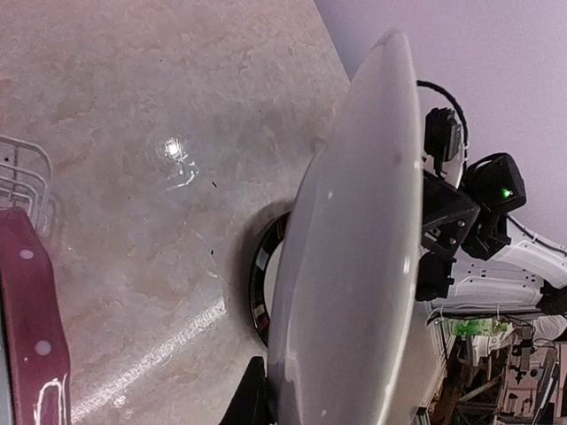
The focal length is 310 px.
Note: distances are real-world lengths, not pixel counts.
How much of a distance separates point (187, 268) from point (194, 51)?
0.930 ft

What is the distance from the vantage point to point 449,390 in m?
2.96

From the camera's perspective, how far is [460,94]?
1.887ft

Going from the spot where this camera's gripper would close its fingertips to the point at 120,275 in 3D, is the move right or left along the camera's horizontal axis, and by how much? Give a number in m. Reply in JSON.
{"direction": "left", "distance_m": 0.166}

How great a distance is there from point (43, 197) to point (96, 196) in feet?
0.18

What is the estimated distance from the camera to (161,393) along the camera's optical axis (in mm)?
288

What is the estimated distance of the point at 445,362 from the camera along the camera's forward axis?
0.93 meters

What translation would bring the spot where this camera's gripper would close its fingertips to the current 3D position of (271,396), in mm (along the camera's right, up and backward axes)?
(-5, 4, 23)

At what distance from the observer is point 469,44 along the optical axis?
1.683 ft

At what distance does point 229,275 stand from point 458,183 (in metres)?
0.29

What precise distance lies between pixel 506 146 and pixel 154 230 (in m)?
0.68

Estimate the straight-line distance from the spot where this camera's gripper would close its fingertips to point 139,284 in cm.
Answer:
25.2

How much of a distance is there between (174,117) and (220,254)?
0.17 meters

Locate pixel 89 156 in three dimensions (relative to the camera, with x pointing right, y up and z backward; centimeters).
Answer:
(-19.8, 5.8, -27.2)

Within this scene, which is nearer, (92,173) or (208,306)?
(92,173)

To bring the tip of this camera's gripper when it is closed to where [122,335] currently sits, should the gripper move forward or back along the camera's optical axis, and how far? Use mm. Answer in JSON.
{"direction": "forward", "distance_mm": 178}

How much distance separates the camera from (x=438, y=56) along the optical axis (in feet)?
1.87

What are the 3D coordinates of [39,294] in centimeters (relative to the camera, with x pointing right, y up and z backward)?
(-11.4, -3.8, -11.2)

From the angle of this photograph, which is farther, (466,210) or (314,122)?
(314,122)

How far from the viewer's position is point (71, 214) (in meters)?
0.25

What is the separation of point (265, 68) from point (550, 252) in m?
0.56

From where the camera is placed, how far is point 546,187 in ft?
1.70

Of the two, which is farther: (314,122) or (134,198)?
(314,122)

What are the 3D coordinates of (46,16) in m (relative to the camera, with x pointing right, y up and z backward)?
(-0.268, 0.222, -0.230)

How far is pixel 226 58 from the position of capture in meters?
0.41

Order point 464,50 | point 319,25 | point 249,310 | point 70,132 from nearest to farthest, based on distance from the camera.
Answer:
point 70,132 < point 249,310 < point 464,50 < point 319,25

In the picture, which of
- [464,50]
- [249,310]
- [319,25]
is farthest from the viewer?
[319,25]
